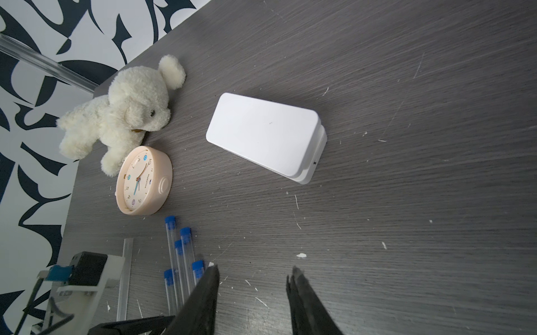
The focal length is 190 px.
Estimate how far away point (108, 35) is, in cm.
54.9
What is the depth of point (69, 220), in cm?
54.9
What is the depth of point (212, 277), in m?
0.09
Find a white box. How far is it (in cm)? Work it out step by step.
Pixel: (275, 134)
Edge pixels: (254, 162), (280, 104)
Span in pixels = sqrt((280 - 254)^2 + (162 - 104)^2) = 64 px
Actual span ≈ 6.6 cm
Depth = focal length * actual span / span in pixels = 190 * 6.6 / 64 = 19.6 cm
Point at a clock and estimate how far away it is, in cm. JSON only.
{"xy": [144, 178], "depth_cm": 34.8}
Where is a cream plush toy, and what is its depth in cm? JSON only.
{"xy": [114, 119], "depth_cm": 31.3}
